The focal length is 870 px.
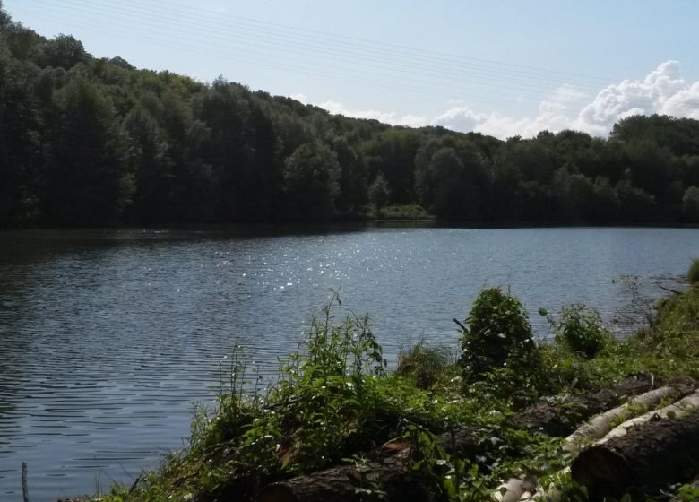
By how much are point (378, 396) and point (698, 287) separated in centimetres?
2003

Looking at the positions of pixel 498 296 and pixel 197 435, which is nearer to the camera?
pixel 197 435

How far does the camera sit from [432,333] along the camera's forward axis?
73.6ft

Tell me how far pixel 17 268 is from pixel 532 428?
107 feet

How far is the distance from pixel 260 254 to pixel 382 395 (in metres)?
43.3

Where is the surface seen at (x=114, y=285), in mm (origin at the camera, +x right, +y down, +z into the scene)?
(-8905, 1306, 32781)

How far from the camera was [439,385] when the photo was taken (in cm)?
1158

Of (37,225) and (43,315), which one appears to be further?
(37,225)

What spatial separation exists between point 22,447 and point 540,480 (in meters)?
8.08

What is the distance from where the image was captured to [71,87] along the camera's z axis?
230 ft

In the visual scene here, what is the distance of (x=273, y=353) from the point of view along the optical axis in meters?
19.5

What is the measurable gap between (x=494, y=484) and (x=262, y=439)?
202 centimetres

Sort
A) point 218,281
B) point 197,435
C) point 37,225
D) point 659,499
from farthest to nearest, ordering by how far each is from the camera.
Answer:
point 37,225
point 218,281
point 197,435
point 659,499

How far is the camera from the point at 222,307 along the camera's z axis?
90.9ft

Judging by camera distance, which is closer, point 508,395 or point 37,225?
point 508,395

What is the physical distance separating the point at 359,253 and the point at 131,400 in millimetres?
39962

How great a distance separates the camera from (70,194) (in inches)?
2756

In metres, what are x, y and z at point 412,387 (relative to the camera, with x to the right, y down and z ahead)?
(0.71, 1.54, 9.73)

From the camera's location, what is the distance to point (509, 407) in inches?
389

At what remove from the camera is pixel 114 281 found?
34219mm

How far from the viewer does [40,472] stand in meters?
11.0

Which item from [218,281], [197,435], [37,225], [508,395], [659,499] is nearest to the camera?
[659,499]

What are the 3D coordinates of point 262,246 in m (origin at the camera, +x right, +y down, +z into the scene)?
(-5.84, -0.33, 57.91)
